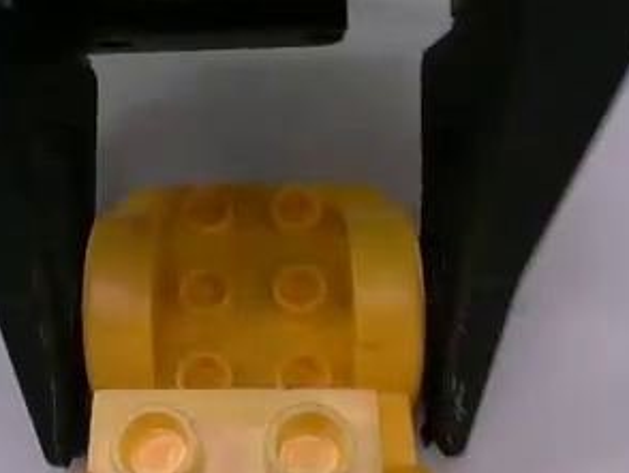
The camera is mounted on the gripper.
Input: What distance separates pixel (x=35, y=138) from the camera, in inches?
Output: Its depth is about 4.7 in.
Input: Can you tell if pixel (x=619, y=234) is more than 3 in away from the camera?
Output: yep
Input: How far does pixel (x=407, y=221) lie from the point of view of this shot, in inches?
Output: Roughly 5.6 in.
Input: What's the z-distance of pixel (x=431, y=401) from the camera, in inches?
Output: That's 5.7 in.
Input: Pixel (x=129, y=262) or pixel (x=568, y=31): which one is farther away from the camera?
Output: Pixel (x=129, y=262), I'd say.
